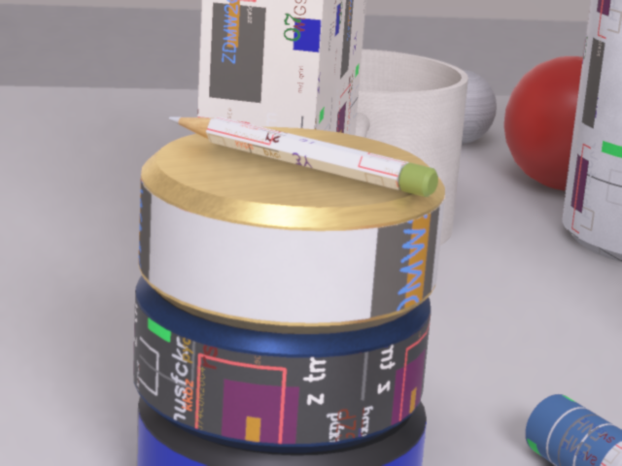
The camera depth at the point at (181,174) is 37.6 centimetres.
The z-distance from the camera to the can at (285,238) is 35.4 centimetres.
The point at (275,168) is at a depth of 38.7 centimetres.
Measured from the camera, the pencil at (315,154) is 38.4 centimetres away.
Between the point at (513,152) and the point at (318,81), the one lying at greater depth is the point at (513,152).
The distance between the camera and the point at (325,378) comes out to 36.9 centimetres.
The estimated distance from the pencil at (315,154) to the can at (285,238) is 3.8 centimetres.
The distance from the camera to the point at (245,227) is 35.5 centimetres.
